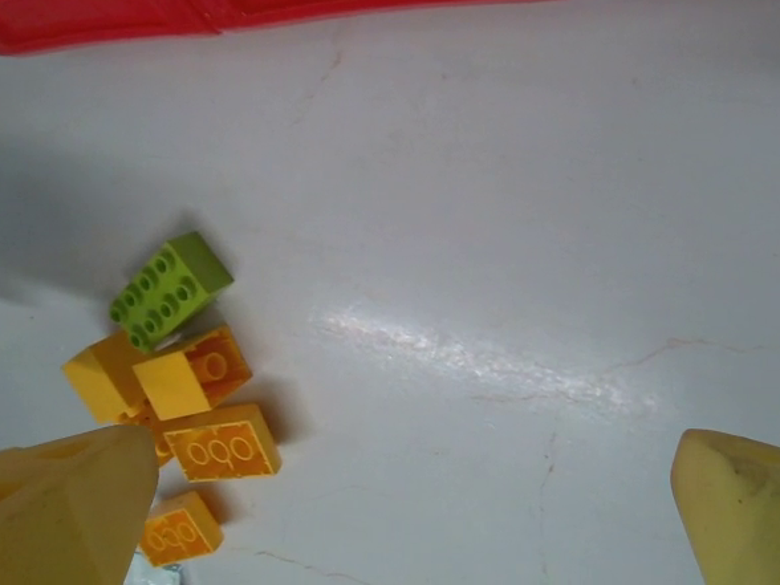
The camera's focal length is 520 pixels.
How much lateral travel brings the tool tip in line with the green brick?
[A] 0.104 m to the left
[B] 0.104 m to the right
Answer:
[A] 0.104 m to the left
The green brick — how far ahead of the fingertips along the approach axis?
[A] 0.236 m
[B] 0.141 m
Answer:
[B] 0.141 m
